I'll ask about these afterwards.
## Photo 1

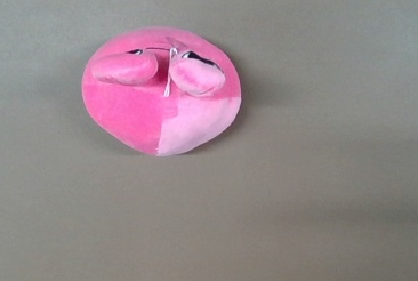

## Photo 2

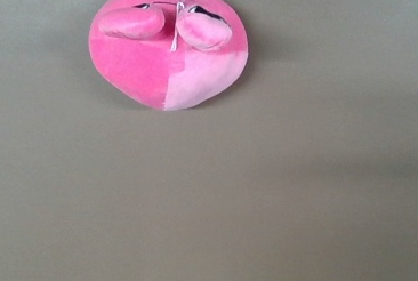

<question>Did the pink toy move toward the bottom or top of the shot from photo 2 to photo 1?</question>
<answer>Bottom</answer>
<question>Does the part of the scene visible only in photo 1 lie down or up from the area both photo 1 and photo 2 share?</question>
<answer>Up</answer>
